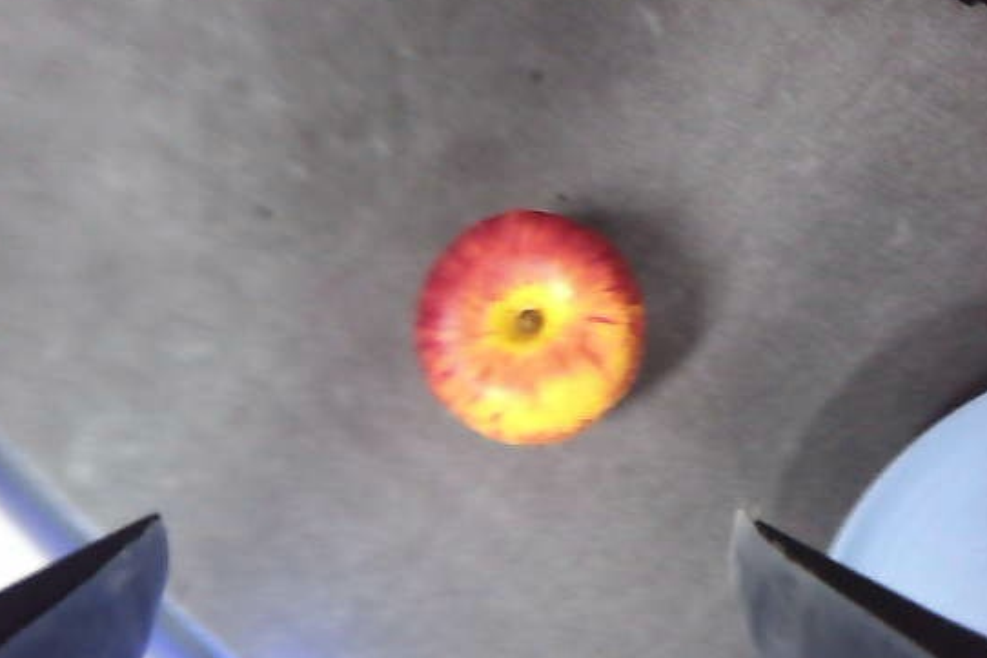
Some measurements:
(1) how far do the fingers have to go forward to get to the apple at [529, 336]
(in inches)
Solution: 4.4
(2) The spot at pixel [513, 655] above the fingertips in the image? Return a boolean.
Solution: false
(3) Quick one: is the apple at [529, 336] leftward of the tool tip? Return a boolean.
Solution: false
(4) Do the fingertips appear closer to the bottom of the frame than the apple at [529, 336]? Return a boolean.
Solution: true
